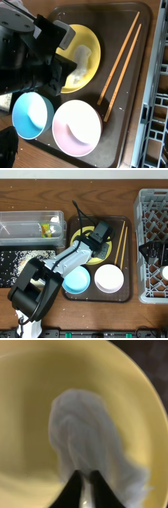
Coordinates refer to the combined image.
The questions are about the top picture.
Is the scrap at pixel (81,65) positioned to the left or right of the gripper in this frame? Left
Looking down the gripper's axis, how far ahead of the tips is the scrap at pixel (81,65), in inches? 12 inches
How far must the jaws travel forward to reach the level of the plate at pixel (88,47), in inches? 13 inches
